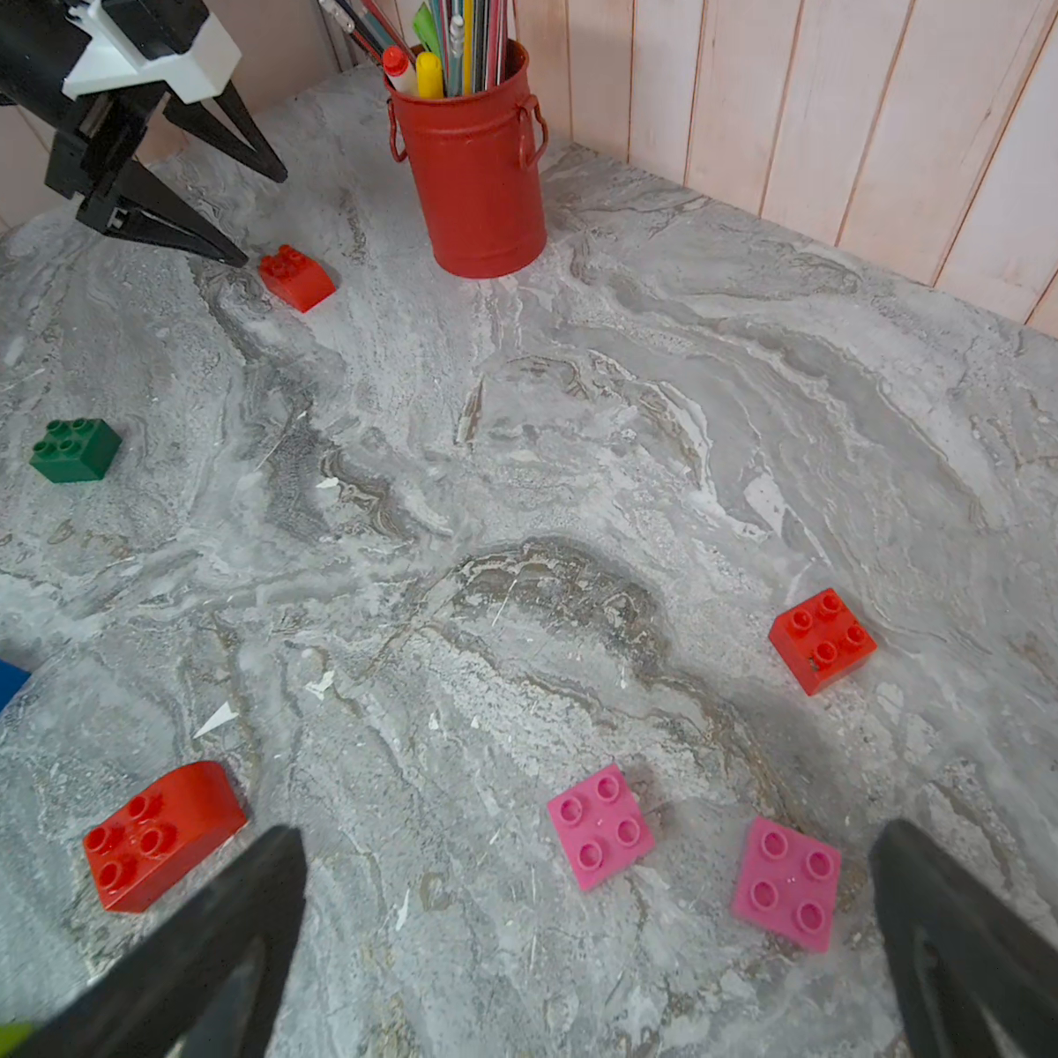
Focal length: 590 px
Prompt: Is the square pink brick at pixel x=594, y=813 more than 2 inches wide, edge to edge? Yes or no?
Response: no

